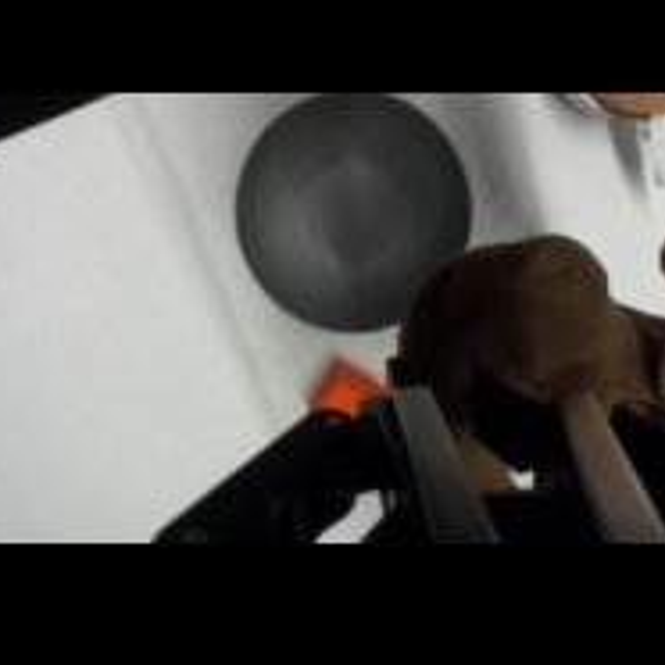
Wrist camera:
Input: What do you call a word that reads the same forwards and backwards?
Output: It is called a palindrome.
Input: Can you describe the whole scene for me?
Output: A robot gripper with black linkages and greyish fingers reaches over a white surface, next to a brown object that looks soft and rounded. A round dark grey bowl and a bright orange block are also there. Black bands run along the top and bottom of the picture.
Input: So how far away from us is the point at [541, 319] in this picture? Roughly is fine.
Output: 135 mm
Input: How much distance separates the camera from the grey bowl at [352, 209]? Roughly is fine.
Output: 371 mm
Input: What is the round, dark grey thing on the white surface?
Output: It is a bowl.
Input: Estimate depth: point [491, 166]. Roughly is fine.
Output: 367 mm
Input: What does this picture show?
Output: It shows a gripper's view of a white surface with a dark bowl, an orange block and a rounded brown object.
